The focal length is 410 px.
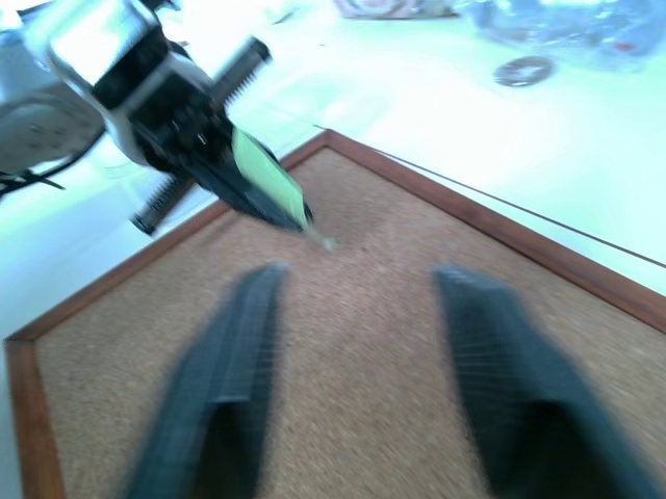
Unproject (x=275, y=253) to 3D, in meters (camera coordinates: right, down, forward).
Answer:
(-0.036, 0.003, 0.283)

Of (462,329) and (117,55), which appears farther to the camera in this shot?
(117,55)

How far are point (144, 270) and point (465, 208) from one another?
23.3 cm

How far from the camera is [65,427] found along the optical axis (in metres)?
0.226

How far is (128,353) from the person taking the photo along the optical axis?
25.2 cm

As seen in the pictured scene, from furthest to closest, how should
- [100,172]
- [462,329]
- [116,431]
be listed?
[100,172] > [116,431] > [462,329]

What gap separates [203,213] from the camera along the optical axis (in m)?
0.324

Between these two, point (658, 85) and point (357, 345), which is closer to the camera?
point (357, 345)

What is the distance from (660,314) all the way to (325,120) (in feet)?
1.017

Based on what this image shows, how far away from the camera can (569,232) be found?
0.238 metres

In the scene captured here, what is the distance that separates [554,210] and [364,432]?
17.7cm

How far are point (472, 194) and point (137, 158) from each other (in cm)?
21.2

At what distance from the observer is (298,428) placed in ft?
0.641

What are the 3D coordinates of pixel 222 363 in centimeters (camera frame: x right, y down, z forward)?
(-1.7, 1.8, 6.4)

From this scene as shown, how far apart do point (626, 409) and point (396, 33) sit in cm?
47.6

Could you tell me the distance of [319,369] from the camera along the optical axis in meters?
0.214

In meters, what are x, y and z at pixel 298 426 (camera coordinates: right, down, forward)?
(-0.014, 0.086, 0.196)

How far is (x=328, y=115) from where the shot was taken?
406mm

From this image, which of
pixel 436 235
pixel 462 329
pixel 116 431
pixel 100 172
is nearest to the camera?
pixel 462 329

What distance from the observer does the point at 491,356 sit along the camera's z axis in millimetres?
71

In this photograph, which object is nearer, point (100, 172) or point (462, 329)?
point (462, 329)

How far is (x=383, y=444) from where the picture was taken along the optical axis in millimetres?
181

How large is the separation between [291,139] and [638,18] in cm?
30.9
